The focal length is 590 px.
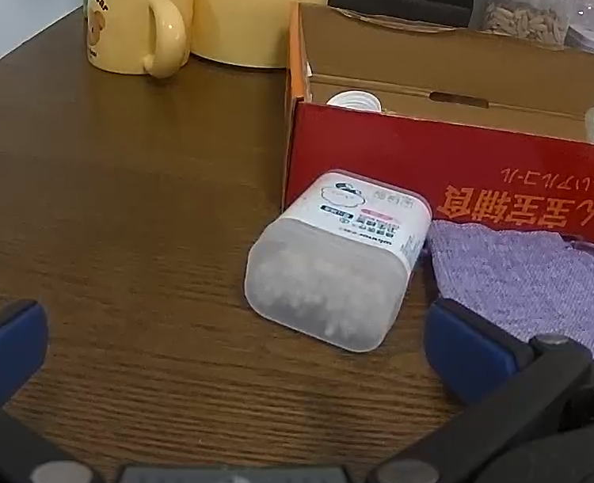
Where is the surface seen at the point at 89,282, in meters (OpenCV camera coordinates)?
(-0.098, 0.021, 0.270)

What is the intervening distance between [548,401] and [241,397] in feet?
0.533

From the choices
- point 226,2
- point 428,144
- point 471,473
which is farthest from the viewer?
point 226,2

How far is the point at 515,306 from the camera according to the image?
0.866 ft

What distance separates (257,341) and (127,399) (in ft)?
0.208

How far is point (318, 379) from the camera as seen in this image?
0.242 m

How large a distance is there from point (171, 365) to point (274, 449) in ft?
0.188

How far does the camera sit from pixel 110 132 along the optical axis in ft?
1.294

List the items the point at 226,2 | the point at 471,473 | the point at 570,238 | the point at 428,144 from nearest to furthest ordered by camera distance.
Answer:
the point at 471,473 < the point at 428,144 < the point at 570,238 < the point at 226,2

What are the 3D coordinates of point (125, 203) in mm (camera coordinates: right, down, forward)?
(-97, -20, 326)

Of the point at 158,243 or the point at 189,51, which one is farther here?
the point at 189,51

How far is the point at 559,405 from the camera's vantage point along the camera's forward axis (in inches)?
3.36

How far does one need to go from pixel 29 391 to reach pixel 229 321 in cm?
9.3

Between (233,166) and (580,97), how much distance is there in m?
0.366

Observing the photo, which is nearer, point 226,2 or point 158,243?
point 158,243

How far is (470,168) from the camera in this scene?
0.312 meters

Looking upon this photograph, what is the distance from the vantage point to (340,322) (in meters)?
0.243

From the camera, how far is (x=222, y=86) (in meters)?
0.486

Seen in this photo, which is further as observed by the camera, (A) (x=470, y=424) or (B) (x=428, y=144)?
(B) (x=428, y=144)

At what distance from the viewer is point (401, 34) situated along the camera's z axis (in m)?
0.492

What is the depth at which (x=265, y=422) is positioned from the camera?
221 mm

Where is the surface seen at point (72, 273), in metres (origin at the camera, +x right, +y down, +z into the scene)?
(-0.108, 0.017, 0.272)

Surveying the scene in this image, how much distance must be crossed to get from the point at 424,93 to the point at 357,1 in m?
0.176
